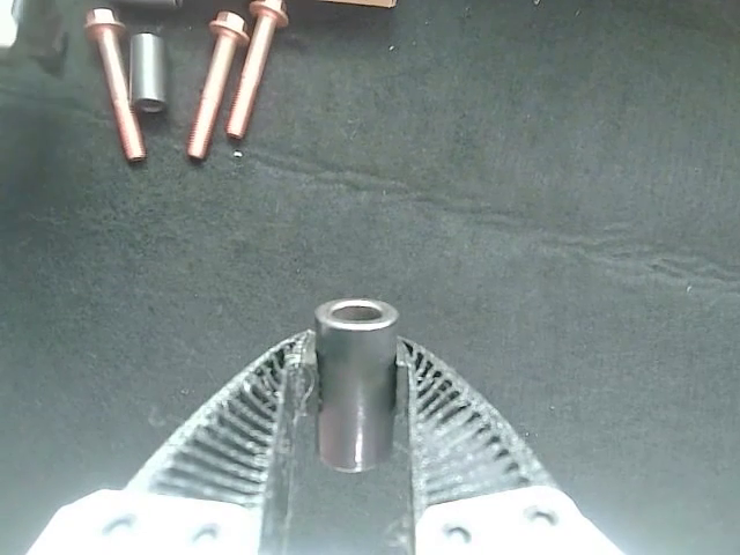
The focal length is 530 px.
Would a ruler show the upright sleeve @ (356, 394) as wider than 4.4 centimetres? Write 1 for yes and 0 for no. 0
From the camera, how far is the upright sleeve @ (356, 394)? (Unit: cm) It's 12.2 centimetres away.
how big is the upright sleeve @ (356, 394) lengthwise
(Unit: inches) Looks like 1.6 inches.
